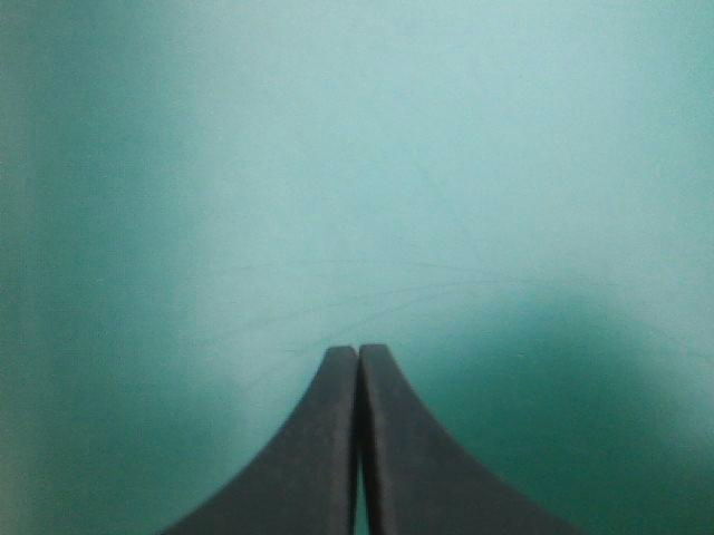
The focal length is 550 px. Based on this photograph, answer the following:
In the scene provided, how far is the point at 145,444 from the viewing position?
0.819 feet

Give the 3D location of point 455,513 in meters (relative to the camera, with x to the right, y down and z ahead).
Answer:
(0.011, 0.030, 0.061)

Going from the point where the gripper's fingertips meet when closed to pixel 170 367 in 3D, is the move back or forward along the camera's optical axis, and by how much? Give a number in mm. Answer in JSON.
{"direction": "forward", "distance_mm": 140}

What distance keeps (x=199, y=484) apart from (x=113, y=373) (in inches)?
2.50

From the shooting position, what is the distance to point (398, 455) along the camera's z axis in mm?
76

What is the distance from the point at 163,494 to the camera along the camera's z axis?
247 mm

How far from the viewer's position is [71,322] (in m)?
0.25

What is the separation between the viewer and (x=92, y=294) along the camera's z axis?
0.26 meters

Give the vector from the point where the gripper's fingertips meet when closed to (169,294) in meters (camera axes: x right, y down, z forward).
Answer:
(-0.091, -0.005, 0.149)

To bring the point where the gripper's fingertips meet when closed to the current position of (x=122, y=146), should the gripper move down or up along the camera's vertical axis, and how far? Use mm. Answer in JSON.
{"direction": "up", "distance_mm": 79}

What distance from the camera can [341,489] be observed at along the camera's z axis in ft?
0.22

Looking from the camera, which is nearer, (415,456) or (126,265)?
(415,456)

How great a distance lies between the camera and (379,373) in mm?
101

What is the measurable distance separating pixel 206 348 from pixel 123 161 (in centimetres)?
10.3

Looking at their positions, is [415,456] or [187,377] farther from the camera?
[187,377]

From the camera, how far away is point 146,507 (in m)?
0.24

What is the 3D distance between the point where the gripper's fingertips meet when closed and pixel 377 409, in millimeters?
32

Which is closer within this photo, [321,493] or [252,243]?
[321,493]

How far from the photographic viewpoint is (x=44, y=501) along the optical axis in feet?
0.76

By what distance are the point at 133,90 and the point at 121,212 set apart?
66 millimetres

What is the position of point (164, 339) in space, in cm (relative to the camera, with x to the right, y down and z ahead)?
(-8.9, 4.7, 26.3)

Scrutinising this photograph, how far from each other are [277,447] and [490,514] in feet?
0.10

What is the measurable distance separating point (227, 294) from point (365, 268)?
74 millimetres

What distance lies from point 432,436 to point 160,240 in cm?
22.3

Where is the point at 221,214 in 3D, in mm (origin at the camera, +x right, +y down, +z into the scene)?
(-68, -13, 286)
